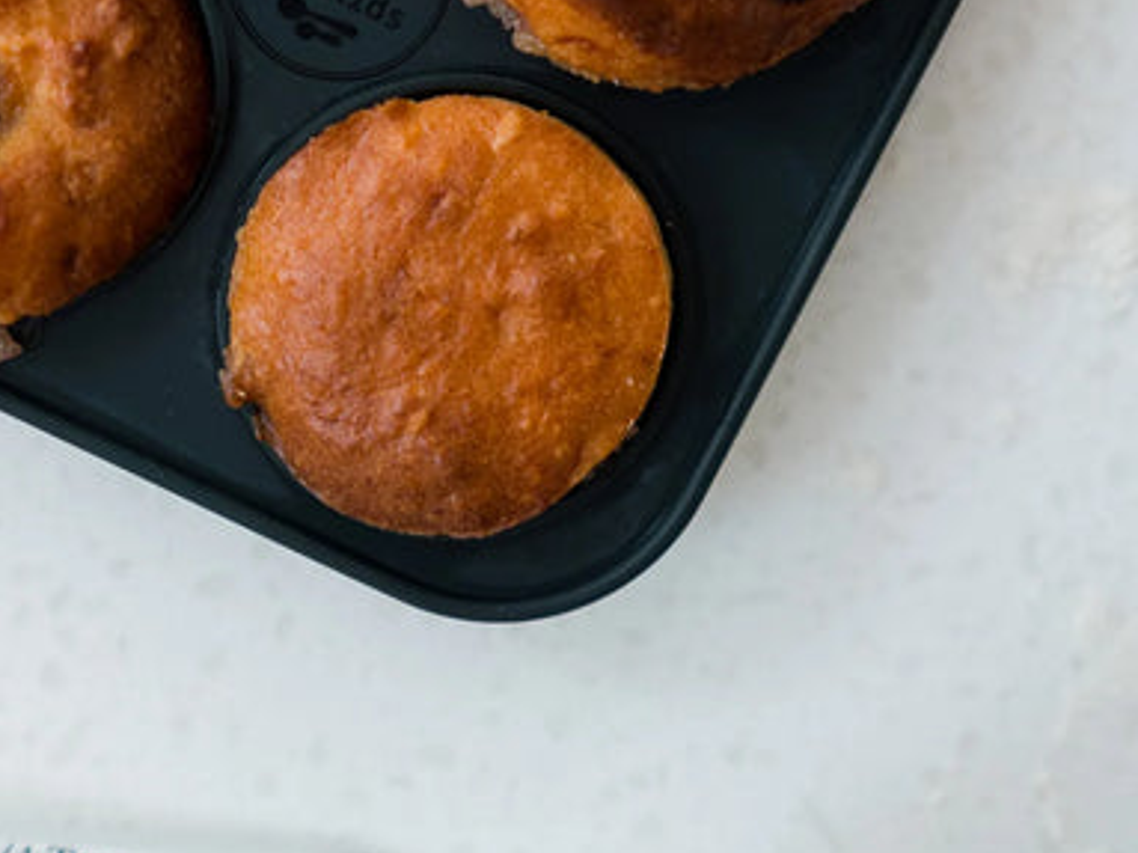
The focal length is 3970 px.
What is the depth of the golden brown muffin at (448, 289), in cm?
53.5
